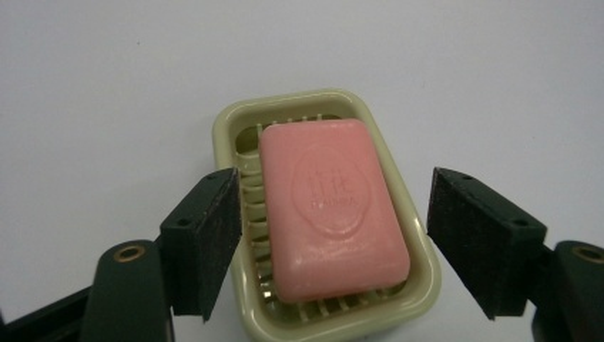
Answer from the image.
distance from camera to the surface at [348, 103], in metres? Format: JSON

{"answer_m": 0.168}

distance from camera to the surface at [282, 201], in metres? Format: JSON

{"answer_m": 0.125}

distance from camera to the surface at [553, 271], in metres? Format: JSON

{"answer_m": 0.062}

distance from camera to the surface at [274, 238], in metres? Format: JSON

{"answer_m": 0.120}

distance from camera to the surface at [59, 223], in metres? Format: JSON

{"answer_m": 0.158}

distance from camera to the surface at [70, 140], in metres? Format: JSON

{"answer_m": 0.182}

